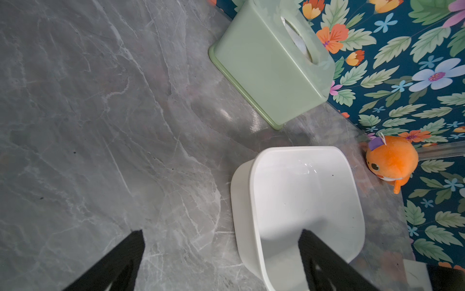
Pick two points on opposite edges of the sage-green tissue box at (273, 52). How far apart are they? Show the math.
Real size ≈ 16.7 cm
Endpoints: (238, 13), (320, 104)
Apparent size = sqrt((320 - 238)^2 + (104 - 13)^2) = 122 px
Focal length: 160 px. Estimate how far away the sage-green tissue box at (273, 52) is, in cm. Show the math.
Depth = focal length * real size / apparent size = 160 * 16.7 / 122 = 21.9 cm
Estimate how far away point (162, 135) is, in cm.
20.8
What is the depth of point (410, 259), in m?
0.501
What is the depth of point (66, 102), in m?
0.168
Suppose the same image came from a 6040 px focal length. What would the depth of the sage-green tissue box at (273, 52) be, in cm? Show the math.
Depth = focal length * real size / apparent size = 6040 * 16.7 / 122 = 826.8 cm
